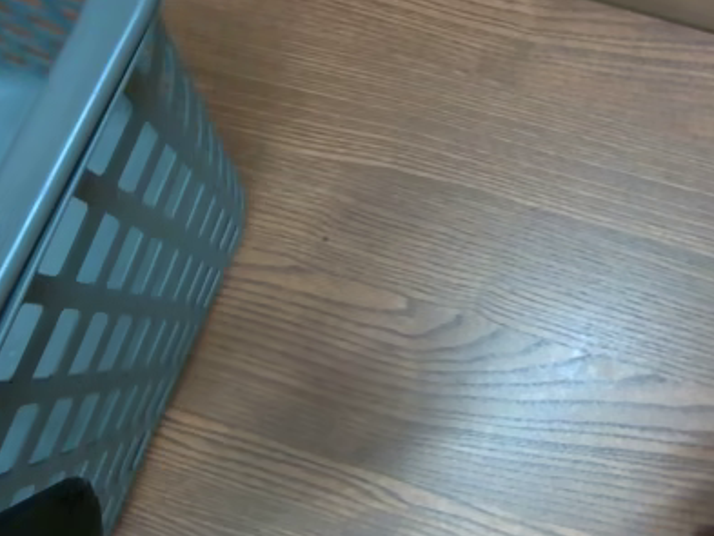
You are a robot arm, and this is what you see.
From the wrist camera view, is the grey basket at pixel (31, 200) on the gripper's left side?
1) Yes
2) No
1
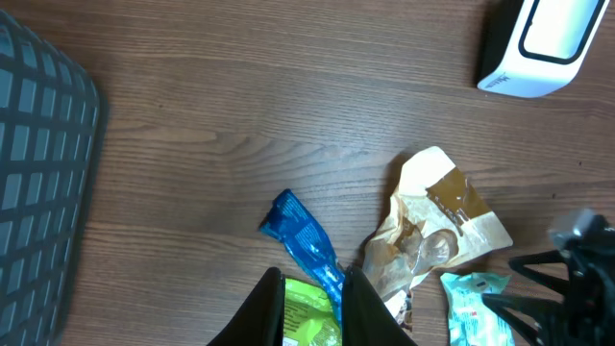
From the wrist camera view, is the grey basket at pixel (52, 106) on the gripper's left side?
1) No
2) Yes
2
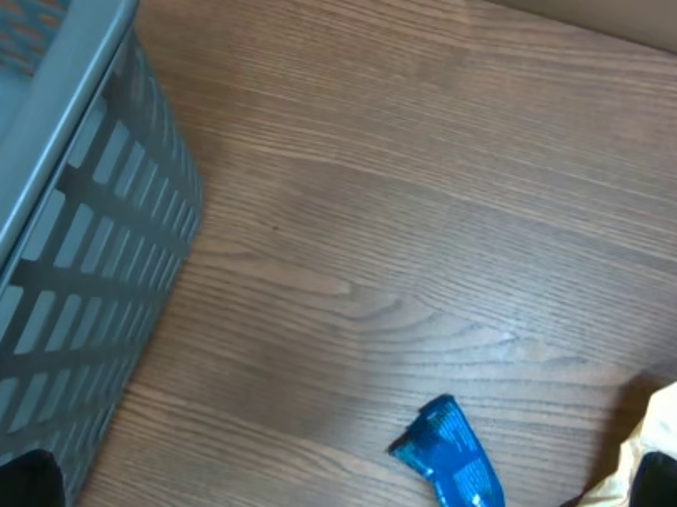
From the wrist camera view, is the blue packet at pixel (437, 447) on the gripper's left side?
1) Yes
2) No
2
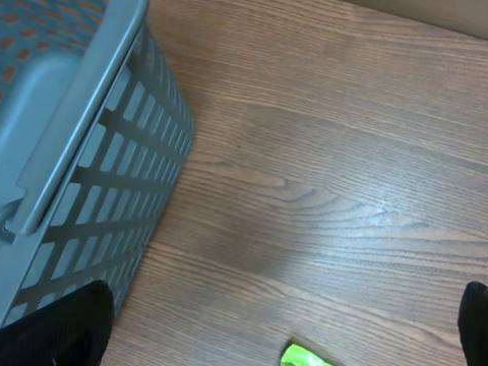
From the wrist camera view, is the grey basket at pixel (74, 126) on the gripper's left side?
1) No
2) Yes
2
